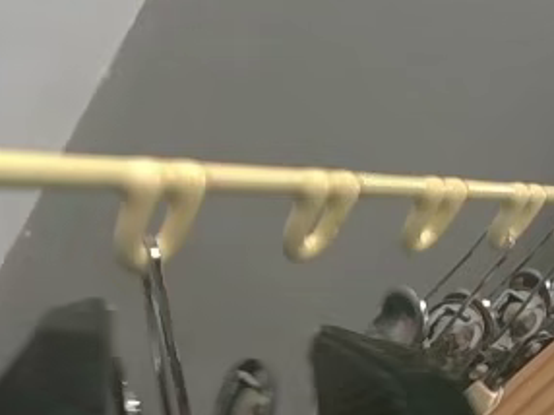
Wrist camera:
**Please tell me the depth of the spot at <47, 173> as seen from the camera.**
11.7 cm

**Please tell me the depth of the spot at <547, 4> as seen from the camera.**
72.2 cm

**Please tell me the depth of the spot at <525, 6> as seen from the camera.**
72.9 cm

